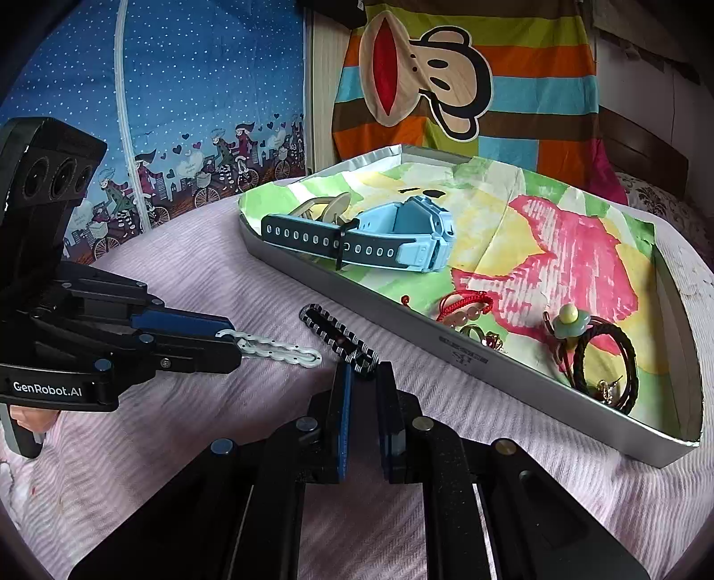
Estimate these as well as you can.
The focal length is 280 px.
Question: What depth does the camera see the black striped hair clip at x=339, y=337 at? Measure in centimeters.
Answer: I'd estimate 13.5 centimeters.

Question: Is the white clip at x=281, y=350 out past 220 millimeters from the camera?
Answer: no

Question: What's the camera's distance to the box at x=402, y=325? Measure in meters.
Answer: Depth: 0.127 meters.

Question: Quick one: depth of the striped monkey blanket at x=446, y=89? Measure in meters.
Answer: About 0.945 meters.

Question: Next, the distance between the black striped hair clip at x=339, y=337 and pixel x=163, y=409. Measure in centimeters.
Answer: That's roughly 10.4 centimeters.

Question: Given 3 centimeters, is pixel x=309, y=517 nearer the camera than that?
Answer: no

